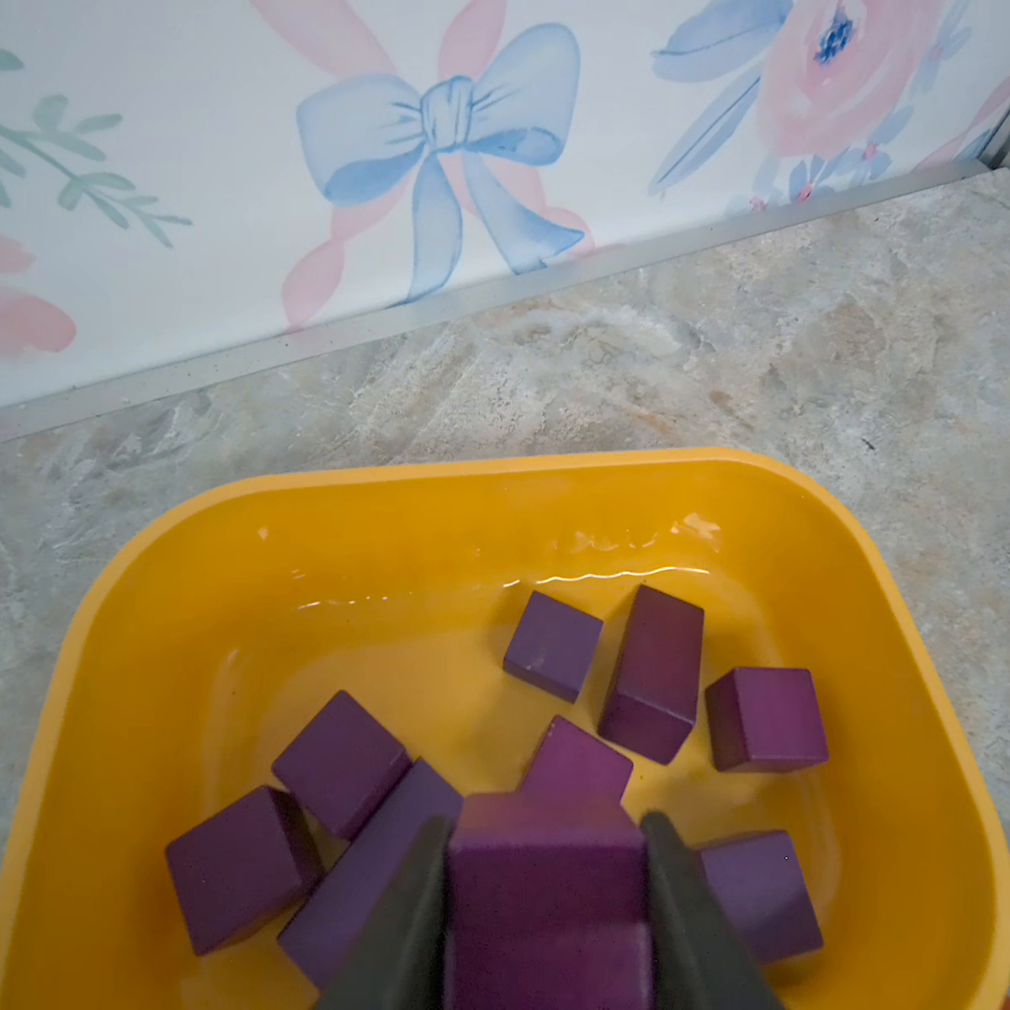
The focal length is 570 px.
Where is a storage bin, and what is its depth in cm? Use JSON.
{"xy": [119, 664], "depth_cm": 16.0}
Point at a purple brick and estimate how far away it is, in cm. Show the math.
Location: (547, 867)
Endpoints: (448, 900), (647, 900)
Apparent size = 647 - 448 = 199 px
Real size ~ 2.6 cm
Depth = focal length * real size / apparent size = 570 * 2.6 / 199 = 7.4 cm
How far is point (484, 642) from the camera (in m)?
0.224
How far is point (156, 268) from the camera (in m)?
0.263
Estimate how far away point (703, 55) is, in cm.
31.2
